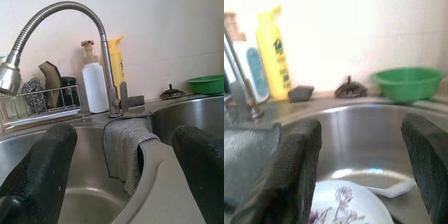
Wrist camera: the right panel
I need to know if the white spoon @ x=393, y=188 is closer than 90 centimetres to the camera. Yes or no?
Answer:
Yes
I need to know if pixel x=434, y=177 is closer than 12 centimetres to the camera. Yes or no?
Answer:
Yes
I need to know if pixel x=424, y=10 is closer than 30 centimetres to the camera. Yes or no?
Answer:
No
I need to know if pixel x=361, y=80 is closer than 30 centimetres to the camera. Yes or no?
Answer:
No
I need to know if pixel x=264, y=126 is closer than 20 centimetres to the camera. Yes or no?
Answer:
No
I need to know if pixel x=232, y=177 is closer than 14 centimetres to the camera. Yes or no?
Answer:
No
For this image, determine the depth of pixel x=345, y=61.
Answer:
46.1 centimetres
